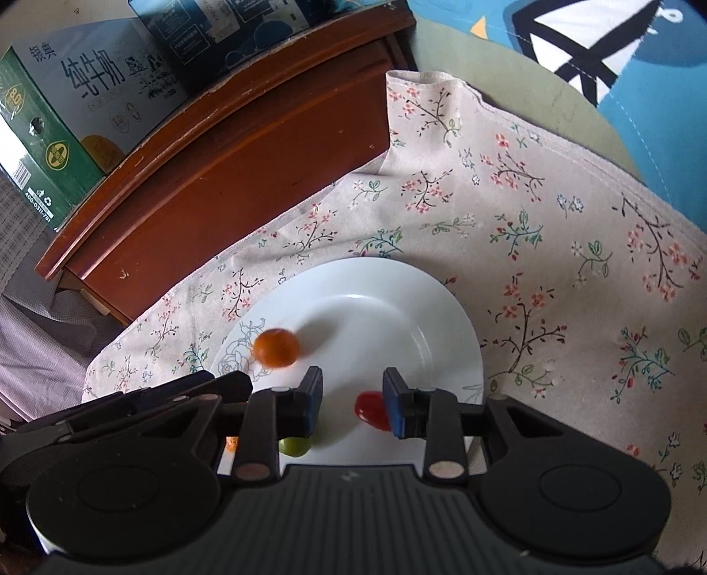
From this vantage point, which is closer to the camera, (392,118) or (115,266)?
(392,118)

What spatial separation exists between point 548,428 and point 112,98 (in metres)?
0.451

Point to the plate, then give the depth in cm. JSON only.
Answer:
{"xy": [424, 310], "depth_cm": 20.8}

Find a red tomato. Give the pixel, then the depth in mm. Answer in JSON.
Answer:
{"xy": [370, 409], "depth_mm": 178}

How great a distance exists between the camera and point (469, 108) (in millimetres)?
206

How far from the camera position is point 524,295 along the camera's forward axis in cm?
19.3

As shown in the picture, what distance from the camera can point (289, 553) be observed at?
0.037 meters

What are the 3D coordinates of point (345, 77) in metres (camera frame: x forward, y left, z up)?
(0.254, 0.003, 0.202)

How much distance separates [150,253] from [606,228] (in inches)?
16.20

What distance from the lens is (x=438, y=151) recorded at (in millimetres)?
280

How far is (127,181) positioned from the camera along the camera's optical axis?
24.5 cm

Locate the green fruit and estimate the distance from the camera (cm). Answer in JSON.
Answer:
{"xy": [294, 446], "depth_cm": 17.8}

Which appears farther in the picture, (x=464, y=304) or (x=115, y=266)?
(x=115, y=266)

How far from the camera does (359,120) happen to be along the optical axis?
0.949 ft

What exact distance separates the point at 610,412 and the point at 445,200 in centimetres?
21.2

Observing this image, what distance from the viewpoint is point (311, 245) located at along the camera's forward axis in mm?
310

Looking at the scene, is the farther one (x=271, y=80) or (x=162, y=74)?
(x=162, y=74)

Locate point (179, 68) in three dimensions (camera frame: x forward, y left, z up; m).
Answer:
(0.391, 0.279, 0.377)

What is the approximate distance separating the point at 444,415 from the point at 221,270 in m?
0.312

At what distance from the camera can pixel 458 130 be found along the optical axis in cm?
24.0

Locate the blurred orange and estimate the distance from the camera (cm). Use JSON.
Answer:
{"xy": [276, 347], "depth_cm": 22.5}
